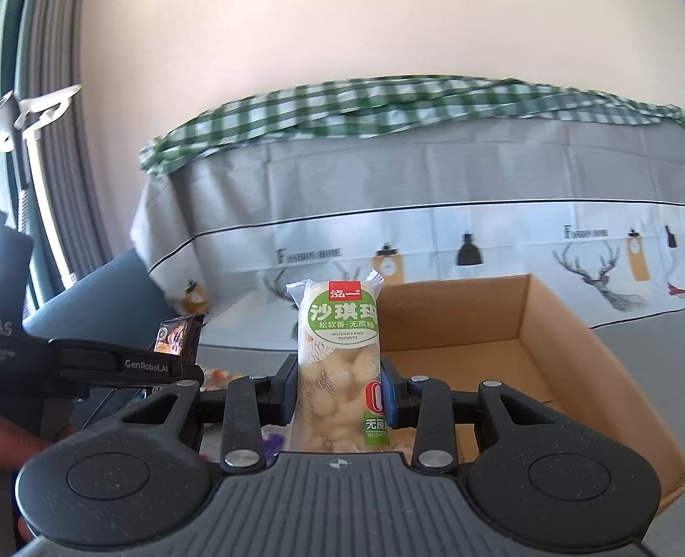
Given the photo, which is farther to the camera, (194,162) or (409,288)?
(194,162)

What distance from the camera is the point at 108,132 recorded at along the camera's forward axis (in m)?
0.763

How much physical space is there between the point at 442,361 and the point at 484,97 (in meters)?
0.536

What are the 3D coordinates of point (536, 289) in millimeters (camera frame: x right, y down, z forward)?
(254, 13, 376)

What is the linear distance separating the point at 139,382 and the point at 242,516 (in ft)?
0.466

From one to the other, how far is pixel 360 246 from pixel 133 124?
78.0cm

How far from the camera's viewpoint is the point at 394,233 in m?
0.637

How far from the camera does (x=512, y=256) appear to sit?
0.616 m

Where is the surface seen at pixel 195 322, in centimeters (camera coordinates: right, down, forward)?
(-12.3, 3.6, 25.3)

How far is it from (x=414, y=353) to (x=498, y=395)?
370mm

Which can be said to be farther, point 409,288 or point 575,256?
point 575,256

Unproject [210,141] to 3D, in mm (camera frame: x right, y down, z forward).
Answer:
(-271, -283, 597)

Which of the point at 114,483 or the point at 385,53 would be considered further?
the point at 385,53

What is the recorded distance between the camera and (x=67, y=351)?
0.361 ft

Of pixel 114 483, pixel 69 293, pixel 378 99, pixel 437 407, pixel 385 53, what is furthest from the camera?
pixel 385 53

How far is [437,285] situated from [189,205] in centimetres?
53.2

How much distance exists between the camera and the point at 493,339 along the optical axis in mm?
431

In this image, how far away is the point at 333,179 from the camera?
24.74 inches

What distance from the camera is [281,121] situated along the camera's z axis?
591 millimetres

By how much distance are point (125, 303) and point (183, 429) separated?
1.688 feet

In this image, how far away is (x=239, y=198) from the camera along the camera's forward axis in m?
0.638

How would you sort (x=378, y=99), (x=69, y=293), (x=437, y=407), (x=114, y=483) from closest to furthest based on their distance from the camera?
(x=114, y=483), (x=437, y=407), (x=69, y=293), (x=378, y=99)

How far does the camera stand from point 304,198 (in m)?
0.641
